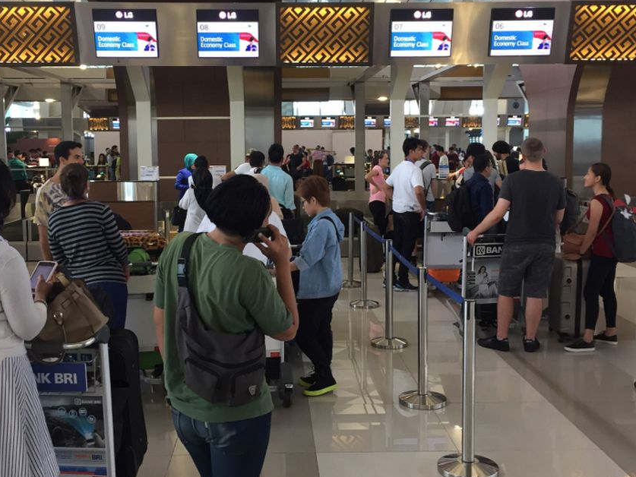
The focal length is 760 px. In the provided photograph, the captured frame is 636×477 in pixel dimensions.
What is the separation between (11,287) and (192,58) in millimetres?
8292

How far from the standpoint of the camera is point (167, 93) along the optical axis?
1399 cm

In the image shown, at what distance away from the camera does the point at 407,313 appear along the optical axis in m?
8.07

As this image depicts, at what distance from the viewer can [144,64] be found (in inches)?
405

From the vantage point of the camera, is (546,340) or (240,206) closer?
(240,206)

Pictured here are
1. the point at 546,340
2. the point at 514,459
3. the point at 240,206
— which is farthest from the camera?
the point at 546,340

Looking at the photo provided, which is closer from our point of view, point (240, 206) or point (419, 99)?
point (240, 206)

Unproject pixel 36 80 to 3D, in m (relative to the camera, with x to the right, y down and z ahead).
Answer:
(-8.28, -4.67, 22.06)

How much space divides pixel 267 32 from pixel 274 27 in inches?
4.3

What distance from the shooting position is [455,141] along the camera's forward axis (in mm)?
35753

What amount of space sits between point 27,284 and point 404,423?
9.78 ft

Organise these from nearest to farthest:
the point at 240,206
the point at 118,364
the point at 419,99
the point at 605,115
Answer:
the point at 240,206 → the point at 118,364 → the point at 605,115 → the point at 419,99

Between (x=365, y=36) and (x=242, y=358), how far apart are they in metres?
8.55

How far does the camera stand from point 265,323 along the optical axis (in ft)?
8.04

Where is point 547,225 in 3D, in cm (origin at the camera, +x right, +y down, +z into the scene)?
(188, -11, 629)

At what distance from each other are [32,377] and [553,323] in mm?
5536

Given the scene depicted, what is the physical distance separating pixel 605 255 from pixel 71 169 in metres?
4.50

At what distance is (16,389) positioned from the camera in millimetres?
2575

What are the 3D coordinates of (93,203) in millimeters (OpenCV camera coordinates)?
(-1294, -199, 4309)

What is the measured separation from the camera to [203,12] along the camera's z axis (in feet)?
33.4

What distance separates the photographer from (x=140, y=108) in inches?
445

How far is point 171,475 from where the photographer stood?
4008 mm

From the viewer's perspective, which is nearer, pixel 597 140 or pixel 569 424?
pixel 569 424
